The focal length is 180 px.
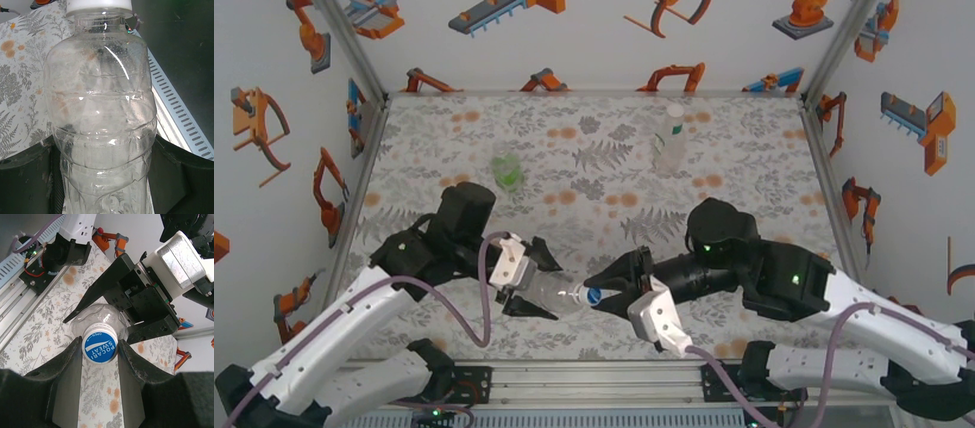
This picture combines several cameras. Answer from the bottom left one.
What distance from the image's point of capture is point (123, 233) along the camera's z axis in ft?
2.277

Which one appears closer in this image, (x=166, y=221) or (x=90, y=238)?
(x=166, y=221)

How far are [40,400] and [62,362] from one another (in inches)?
2.49

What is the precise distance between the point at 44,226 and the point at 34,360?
40.5 centimetres

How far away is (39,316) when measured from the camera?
465 mm

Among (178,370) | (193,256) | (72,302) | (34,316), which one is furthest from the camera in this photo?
(178,370)

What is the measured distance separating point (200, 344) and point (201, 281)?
2.910 ft

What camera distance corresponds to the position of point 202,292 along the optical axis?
16.3 cm

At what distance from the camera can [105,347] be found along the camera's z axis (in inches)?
4.70

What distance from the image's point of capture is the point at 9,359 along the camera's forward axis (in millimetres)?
391

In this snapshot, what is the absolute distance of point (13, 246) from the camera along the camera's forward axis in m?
0.454

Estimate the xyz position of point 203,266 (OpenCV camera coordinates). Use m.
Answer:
(0.084, -0.047, 0.153)

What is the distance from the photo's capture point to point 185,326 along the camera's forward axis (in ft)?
3.219

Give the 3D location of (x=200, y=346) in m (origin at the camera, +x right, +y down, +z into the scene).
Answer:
(0.490, 0.134, 0.922)

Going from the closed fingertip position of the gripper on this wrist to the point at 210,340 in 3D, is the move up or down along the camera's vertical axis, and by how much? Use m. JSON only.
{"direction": "down", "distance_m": 0.081}

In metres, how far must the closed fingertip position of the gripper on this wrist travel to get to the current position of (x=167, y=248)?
0.101

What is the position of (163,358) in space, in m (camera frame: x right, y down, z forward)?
(0.271, 0.181, 0.848)

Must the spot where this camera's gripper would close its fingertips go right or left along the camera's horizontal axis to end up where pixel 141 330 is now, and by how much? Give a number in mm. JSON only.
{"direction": "right", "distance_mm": 48}

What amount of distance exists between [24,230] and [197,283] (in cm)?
51.2

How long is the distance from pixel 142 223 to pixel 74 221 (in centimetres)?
36.0

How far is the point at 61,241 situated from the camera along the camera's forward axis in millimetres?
408

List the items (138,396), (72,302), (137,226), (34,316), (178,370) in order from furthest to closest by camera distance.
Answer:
(178,370), (137,226), (72,302), (34,316), (138,396)

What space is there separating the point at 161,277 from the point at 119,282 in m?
0.062

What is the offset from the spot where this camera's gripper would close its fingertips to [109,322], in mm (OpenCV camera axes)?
(8, -17, 28)

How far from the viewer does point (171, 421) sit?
0.030m

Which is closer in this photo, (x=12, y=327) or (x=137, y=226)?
(x=12, y=327)

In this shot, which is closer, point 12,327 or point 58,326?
point 12,327
